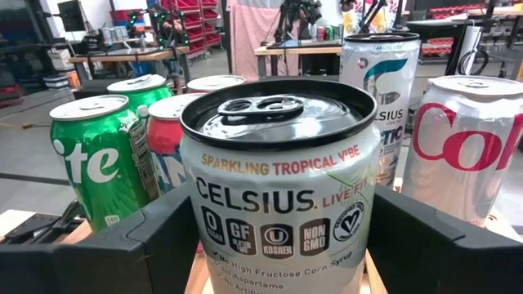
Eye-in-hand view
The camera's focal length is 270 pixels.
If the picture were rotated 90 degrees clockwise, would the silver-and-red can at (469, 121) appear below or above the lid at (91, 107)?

Below.

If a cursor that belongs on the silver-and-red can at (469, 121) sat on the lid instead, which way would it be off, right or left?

Left.

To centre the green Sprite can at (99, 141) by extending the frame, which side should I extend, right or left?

Left.

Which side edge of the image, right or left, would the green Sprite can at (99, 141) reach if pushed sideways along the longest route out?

Right.

